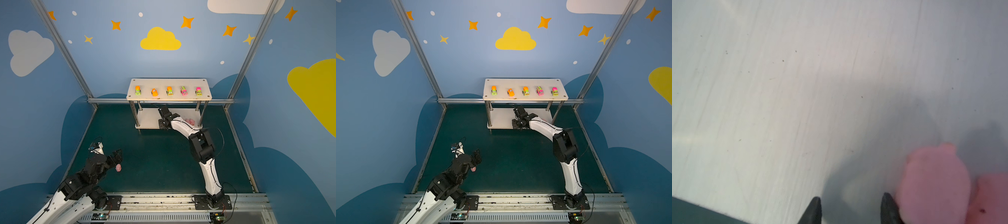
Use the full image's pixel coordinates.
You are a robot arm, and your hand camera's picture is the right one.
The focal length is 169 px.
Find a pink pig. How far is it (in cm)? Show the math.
Position in the image: (934, 191)
Endpoints: (899, 208), (969, 195)
Size in the image = √((969 − 899)² + (208 − 195)²) = 71 px
Actual size ≈ 3.2 cm
Depth = focal length × actual size ÷ size in the image = 169 × 3.2 ÷ 71 = 7.6 cm
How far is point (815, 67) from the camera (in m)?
0.110
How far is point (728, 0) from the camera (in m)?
0.120
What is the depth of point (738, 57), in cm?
11.4
